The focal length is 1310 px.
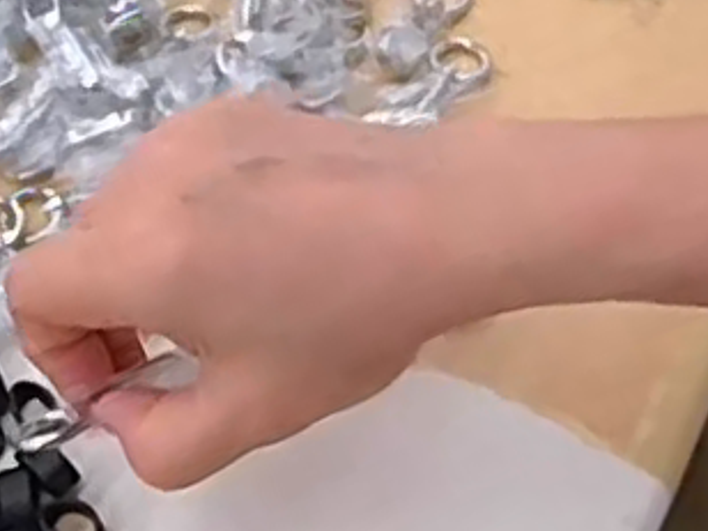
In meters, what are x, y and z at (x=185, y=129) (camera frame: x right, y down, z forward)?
(-0.043, -0.035, 0.335)

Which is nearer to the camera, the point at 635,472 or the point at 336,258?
the point at 336,258

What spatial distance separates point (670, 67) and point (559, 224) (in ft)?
0.67

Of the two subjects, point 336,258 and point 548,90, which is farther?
point 548,90

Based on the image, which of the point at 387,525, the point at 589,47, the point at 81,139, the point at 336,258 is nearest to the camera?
the point at 336,258

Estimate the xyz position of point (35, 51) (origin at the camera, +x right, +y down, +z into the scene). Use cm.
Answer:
(-11.4, -7.7, 46.8)

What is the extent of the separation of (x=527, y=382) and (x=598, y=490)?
4.4 cm

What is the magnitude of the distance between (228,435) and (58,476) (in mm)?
94

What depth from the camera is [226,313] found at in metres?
0.32

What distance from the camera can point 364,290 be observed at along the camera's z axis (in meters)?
0.32

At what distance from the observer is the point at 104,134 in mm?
459

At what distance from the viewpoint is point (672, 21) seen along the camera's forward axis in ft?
1.69

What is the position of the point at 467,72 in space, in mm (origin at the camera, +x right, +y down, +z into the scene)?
(43, -72, 493)

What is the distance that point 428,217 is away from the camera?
32.1 centimetres

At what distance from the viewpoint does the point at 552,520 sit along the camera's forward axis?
410 millimetres

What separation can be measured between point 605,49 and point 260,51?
136 millimetres

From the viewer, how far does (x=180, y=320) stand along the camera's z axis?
31.9 cm

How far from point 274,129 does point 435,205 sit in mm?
48

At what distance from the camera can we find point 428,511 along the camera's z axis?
0.41 meters

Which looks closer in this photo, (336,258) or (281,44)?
(336,258)

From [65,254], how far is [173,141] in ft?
0.13

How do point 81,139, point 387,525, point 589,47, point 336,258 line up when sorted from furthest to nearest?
1. point 589,47
2. point 81,139
3. point 387,525
4. point 336,258

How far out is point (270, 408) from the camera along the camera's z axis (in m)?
0.33
